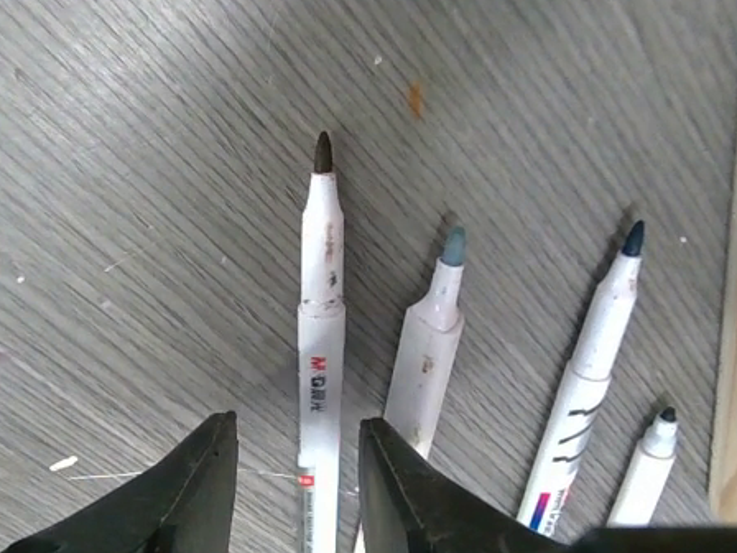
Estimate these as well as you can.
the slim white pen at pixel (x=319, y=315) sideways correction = 0.005 metres to the right
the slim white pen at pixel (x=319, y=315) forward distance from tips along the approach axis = 0.009 metres
